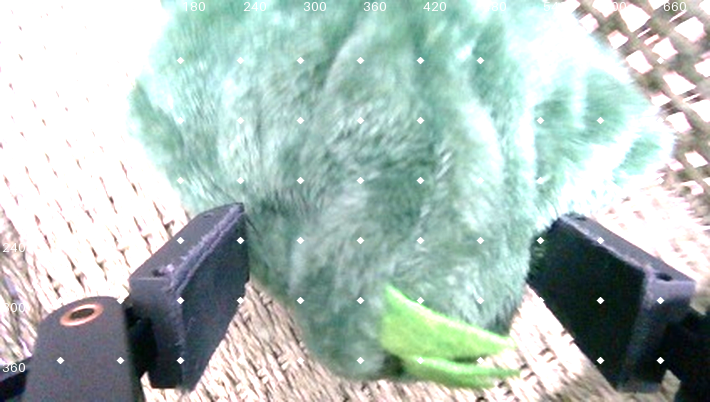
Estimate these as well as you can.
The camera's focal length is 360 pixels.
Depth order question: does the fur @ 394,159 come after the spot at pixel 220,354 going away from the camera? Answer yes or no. No.
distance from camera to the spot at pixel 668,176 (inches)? 6.1 inches.
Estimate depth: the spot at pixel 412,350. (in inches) 3.3 inches.
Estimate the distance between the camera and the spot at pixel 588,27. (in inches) 5.9 inches.
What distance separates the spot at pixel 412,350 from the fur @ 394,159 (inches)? 1.8 inches.
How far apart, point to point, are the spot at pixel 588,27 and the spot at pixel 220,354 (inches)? 8.1 inches.
